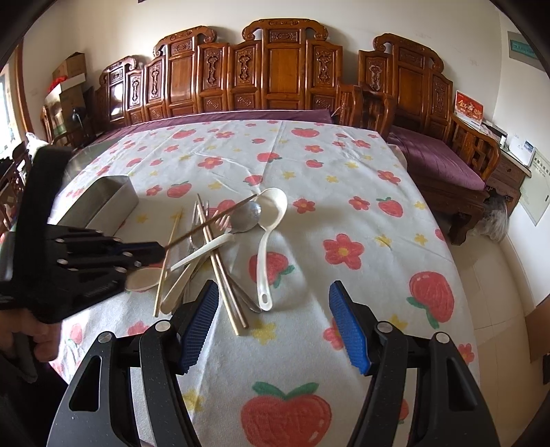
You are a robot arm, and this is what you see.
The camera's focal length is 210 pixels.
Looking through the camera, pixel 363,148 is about 48.7cm away.
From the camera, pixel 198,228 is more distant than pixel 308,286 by 3.8cm.
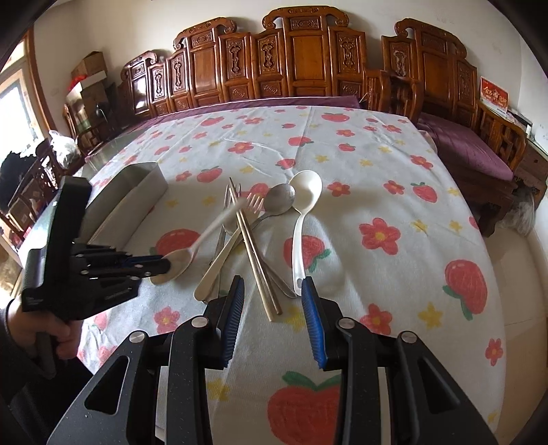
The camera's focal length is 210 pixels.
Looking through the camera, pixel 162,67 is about 110.8cm away.
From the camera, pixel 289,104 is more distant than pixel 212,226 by 68.4cm.
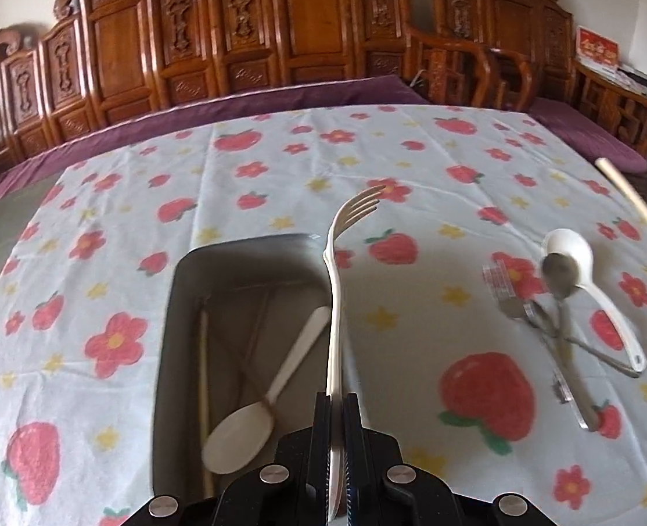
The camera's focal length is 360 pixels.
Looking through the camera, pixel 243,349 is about 27.0cm away.
